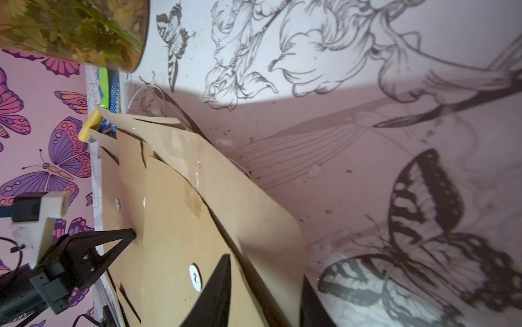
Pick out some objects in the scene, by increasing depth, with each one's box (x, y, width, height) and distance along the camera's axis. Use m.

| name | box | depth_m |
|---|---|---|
| green plastic object | [99, 67, 11, 42] | 0.365 |
| yellow plastic object | [78, 108, 25, 35] | 0.389 |

